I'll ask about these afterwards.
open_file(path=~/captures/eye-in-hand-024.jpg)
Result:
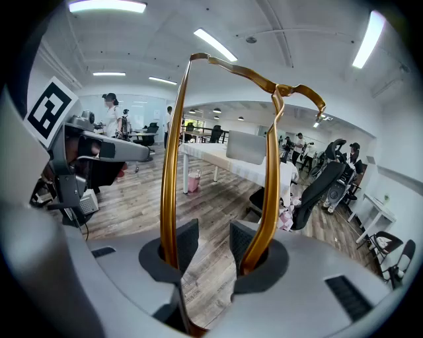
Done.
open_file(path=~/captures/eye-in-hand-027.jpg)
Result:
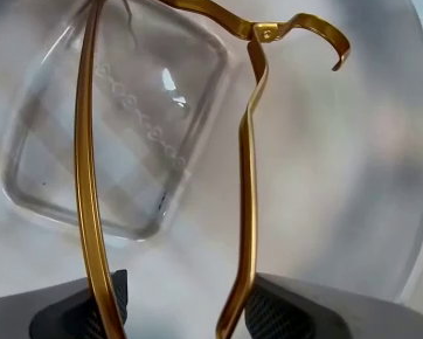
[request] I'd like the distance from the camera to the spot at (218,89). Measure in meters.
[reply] The spot at (218,89) sits about 0.24 m away.
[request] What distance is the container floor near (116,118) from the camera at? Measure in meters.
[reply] It's 0.18 m away.
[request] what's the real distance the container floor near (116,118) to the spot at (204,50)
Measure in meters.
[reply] Estimated: 0.15 m.
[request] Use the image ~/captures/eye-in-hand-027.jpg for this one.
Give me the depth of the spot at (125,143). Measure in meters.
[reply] About 0.19 m.
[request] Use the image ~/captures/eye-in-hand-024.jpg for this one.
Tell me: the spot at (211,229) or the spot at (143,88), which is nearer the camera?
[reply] That would be the spot at (211,229).
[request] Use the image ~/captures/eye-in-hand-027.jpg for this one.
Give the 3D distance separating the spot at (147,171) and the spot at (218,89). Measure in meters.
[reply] Close to 0.15 m.
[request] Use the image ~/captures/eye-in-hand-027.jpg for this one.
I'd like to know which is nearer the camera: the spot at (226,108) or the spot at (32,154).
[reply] Pretty sure it's the spot at (32,154).
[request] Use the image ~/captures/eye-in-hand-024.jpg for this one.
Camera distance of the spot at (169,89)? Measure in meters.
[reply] I'd say 4.60 m.
